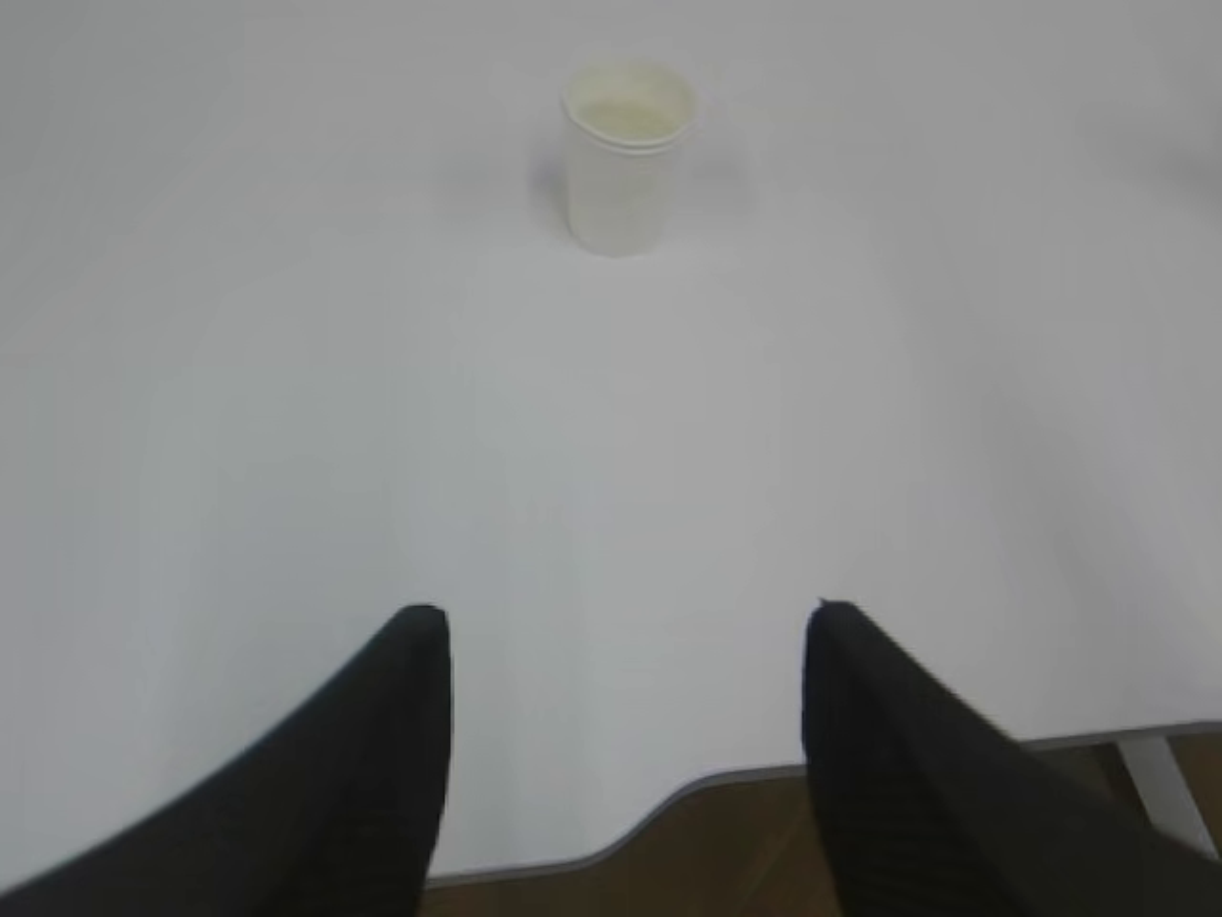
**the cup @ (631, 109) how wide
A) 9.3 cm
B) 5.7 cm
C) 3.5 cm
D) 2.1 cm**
B)

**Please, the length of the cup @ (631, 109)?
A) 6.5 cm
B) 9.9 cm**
B)

